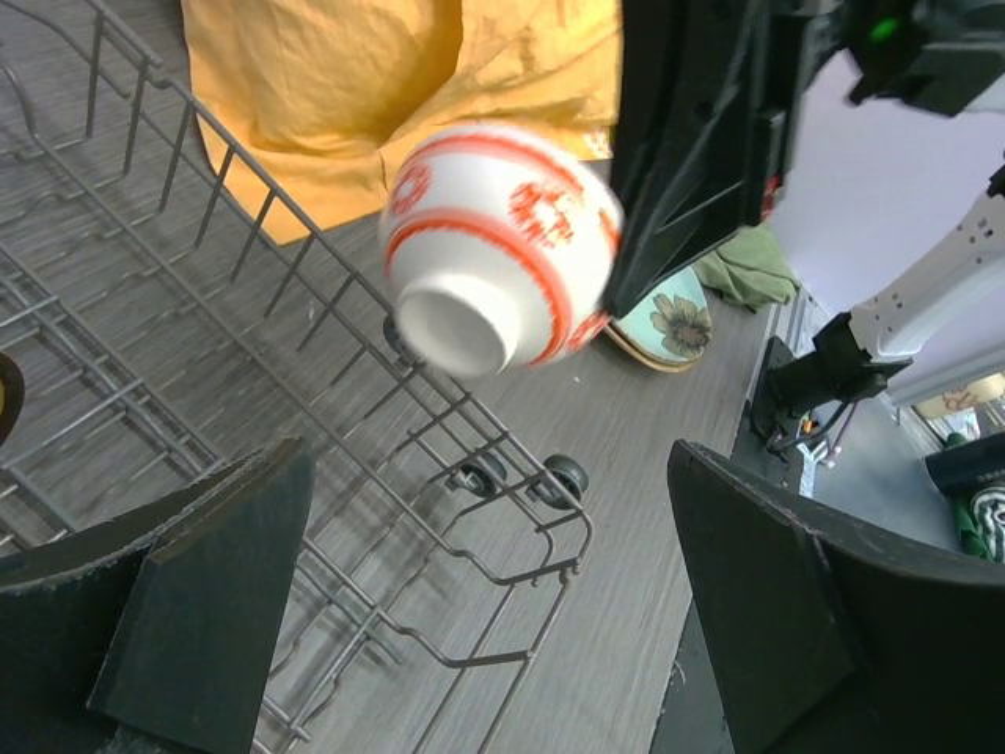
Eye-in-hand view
### Keeping the dish rack at (176, 341) where it is, which way must the cup be moved to reach it, right or left?
left

### Can you tell me if the cup is narrow enough for a gripper that opens to 4 cm? Reply YES or NO.
NO

### Is the cup closer to the camera or farther from it than the dish rack at (176, 341)?
closer

